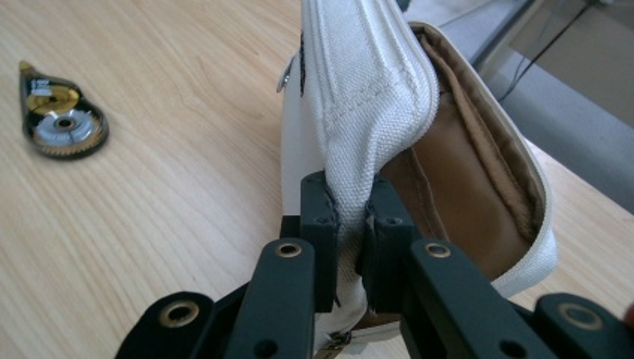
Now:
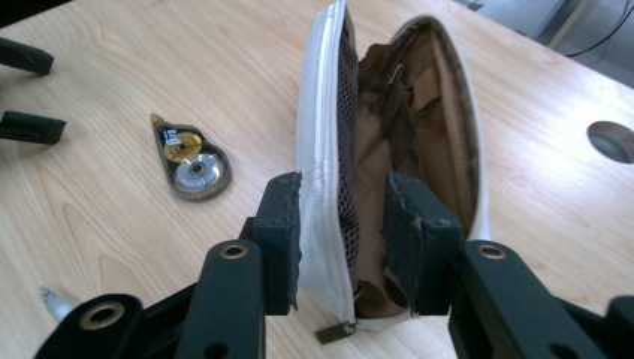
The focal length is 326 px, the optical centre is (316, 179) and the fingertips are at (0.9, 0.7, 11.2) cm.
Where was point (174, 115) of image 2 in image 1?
[52, 69]
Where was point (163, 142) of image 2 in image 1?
[28, 92]
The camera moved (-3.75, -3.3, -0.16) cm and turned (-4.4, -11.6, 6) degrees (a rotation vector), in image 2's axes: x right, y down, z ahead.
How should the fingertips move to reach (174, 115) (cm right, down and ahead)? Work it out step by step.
Match in image 1: (52, 69)
Lens distortion: small
Without the rotation = (52, 69) rotated by (4.4, 11.6, -6) degrees = (133, 79)
Parallax in x = 133 − 174 = -41 px
Pixels from centre = 133 − 316 = -183 px
Depth = (focal length × move right − pixels from centre × move ahead) / parallax = (326 × (-3.75) − (-183) × (-0.16)) / (-41) = (-1222.5 − 29.28) / (-41) = -1251.78 / (-41) = 30.5 cm
Right of the camera = (x − centre x) × depth / focal length = (174 − 316) × 30.5 / 326 = -13.3 cm
Down from the camera = (y − centre y) × depth / focal length = (115 − 179) × 30.5 / 326 = -6.0 cm
Offset = (right, down, depth) − fingertips = (-13.3, -6.0, 30.5) − (0.9, 0.7, 11.2) = (-14.2, -6.7, 19.3) cm
Would the fingertips close on that exact spot? no
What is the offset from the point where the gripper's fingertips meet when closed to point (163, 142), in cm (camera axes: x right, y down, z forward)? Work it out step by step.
Match in image 1: (28, 92)
Lens distortion: small
Without the rotation = (28, 92) rotated by (4.4, 11.6, -6) degrees = (118, 103)
Parallax in x = 118 − 163 = -45 px
Pixels from centre = 118 − 316 = -198 px
Depth = (focal length × move right − pixels from centre × move ahead) / parallax = (326 × (-3.75) − (-198) × (-0.16)) / (-45) = (-1222.5 − 31.68) / (-45) = -1254.18 / (-45) = 27.9 cm
Right of the camera = (x − centre x) × depth / focal length = (163 − 316) × 27.9 / 326 = -13.1 cm
Down from the camera = (y − centre y) × depth / focal length = (142 − 179) × 27.9 / 326 = -3.2 cm
Offset = (right, down, depth) − fingertips = (-13.1, -3.2, 27.9) − (0.9, 0.7, 11.2) = (-14.0, -3.9, 16.7) cm
Would the fingertips close on that exact spot? no
